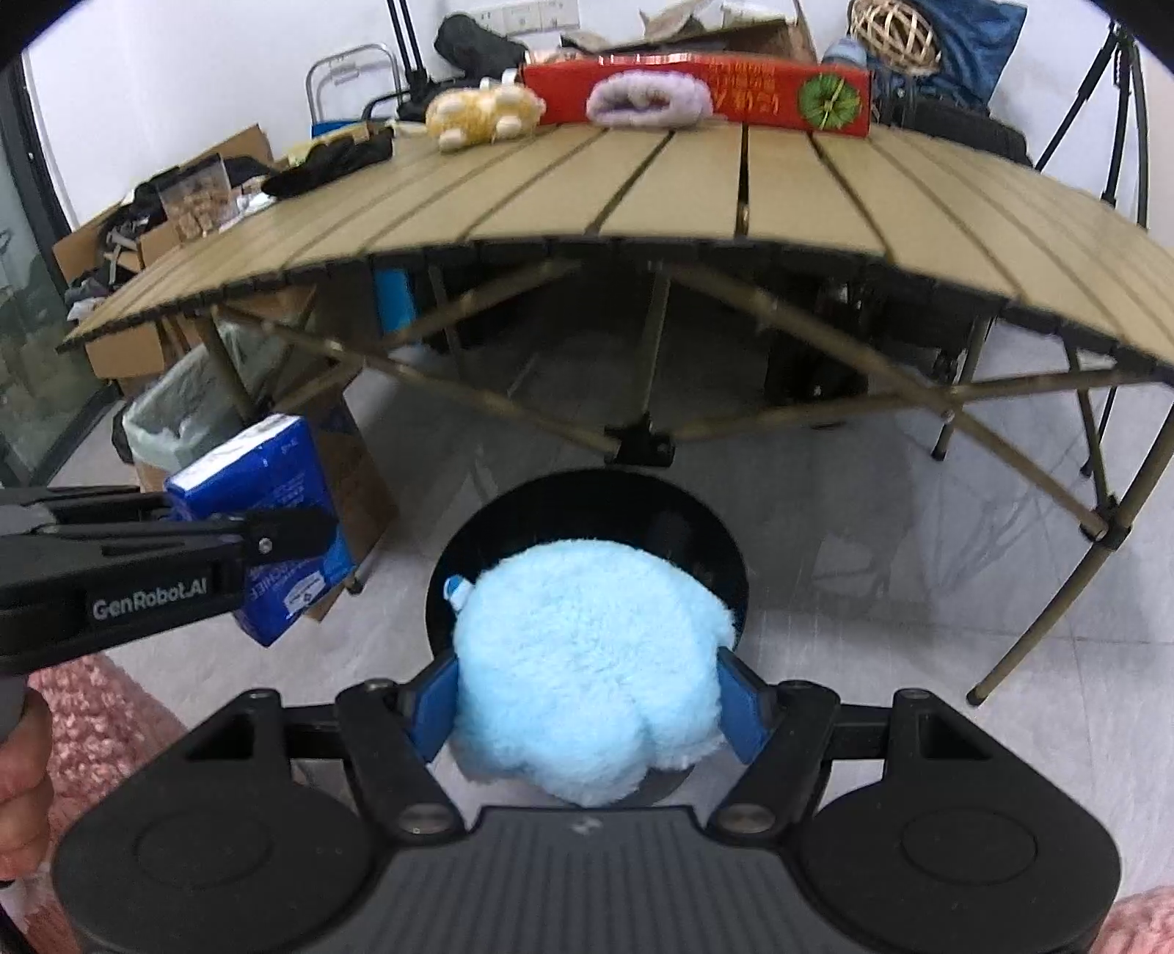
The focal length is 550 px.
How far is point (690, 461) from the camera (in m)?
0.81
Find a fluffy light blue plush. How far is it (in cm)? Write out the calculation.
Position in the image: (585, 643)
Edges: (456, 654), (718, 690)
Apparent size = sqrt((718 - 456)^2 + (690 - 654)^2) = 264 px
Real size: about 6.2 cm
Distance = focal length * real size / apparent size = 550 * 6.2 / 264 = 12.9 cm
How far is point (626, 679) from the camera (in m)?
0.12
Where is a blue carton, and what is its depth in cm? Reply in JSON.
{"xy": [266, 468], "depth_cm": 16.2}
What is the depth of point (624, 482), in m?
0.42
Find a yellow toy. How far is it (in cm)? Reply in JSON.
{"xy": [499, 111], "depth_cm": 37.0}
